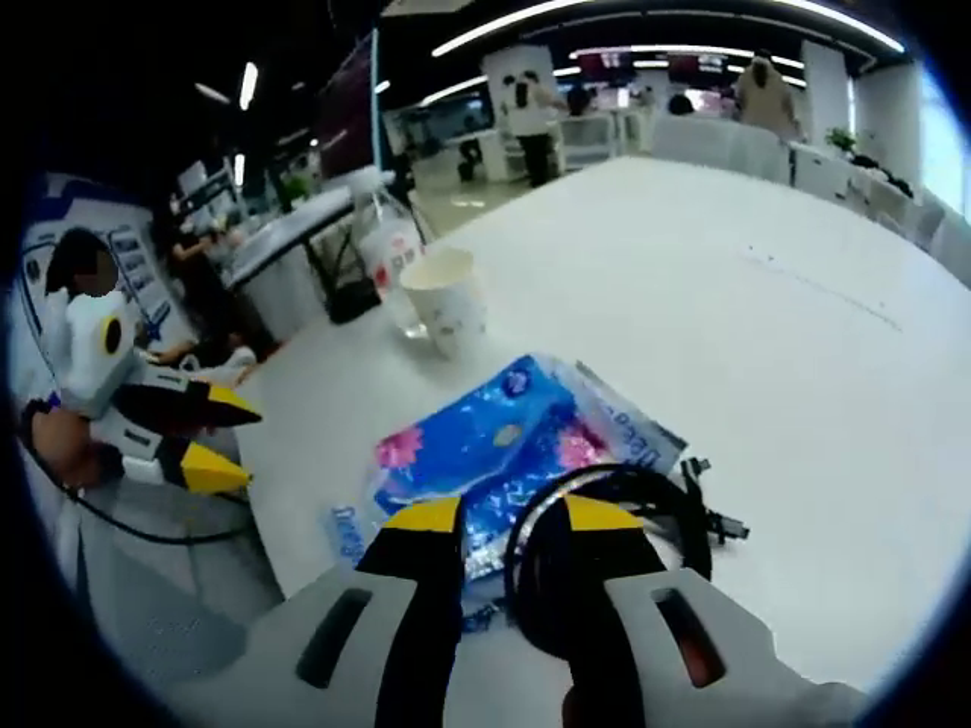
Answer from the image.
* **grip width for the paper cup:** 5.4 centimeters
* **the paper cup range from camera:** 26.4 centimeters
